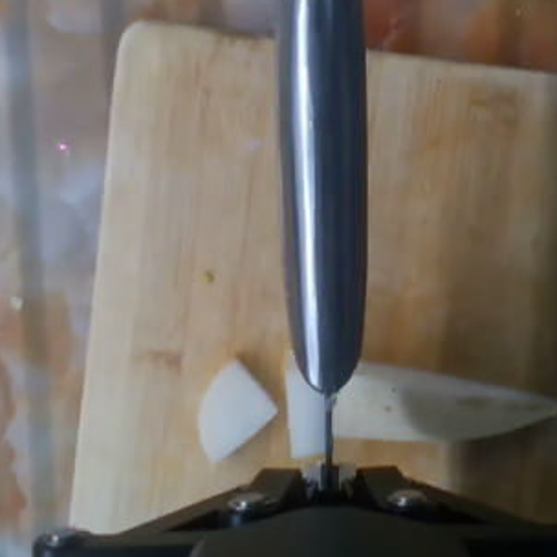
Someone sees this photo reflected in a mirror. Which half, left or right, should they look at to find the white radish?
left

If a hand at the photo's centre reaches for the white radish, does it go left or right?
right

